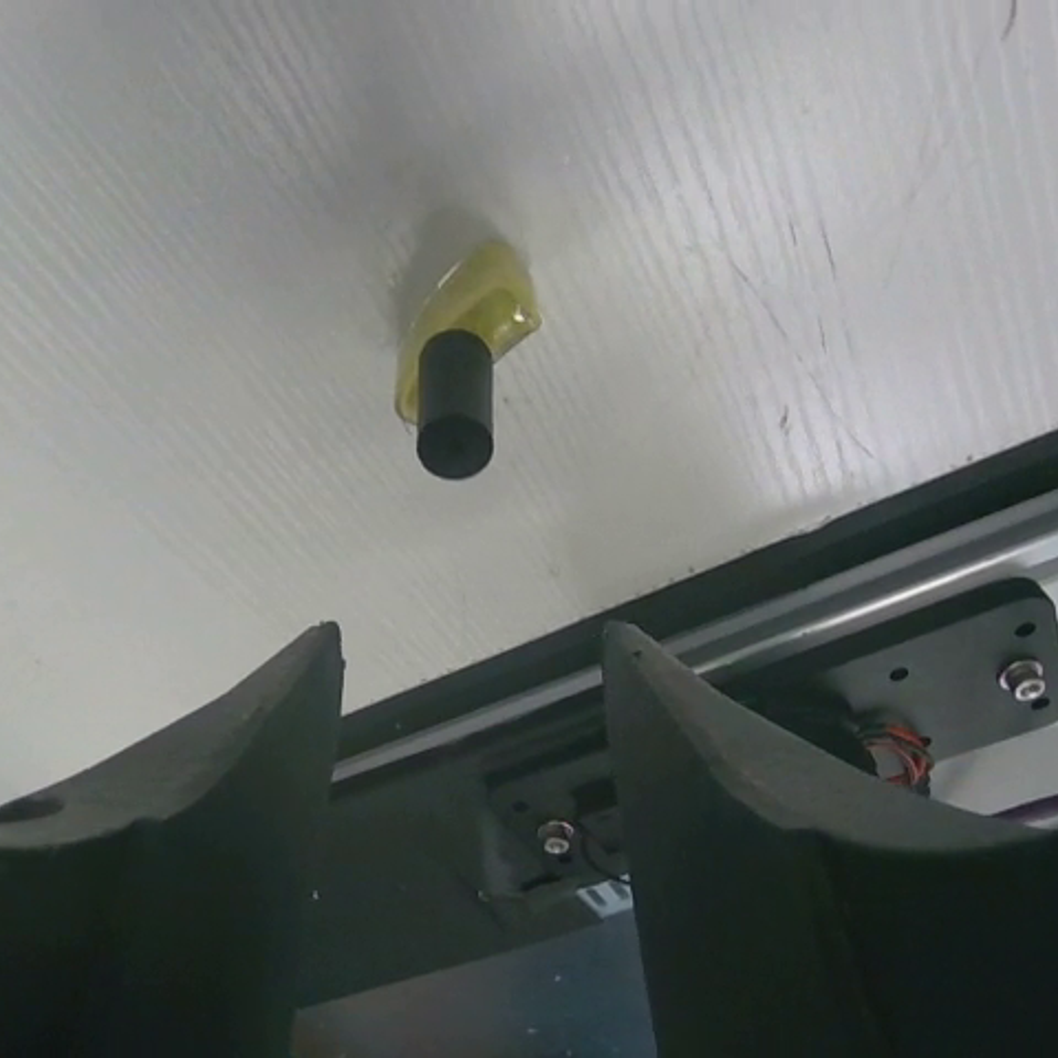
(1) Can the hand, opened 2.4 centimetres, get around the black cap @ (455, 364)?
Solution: Yes.
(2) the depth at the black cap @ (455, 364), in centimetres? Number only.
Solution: 17.1
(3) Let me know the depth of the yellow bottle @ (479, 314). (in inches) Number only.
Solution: 7.2
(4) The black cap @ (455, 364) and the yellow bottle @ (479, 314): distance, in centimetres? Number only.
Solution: 1.7
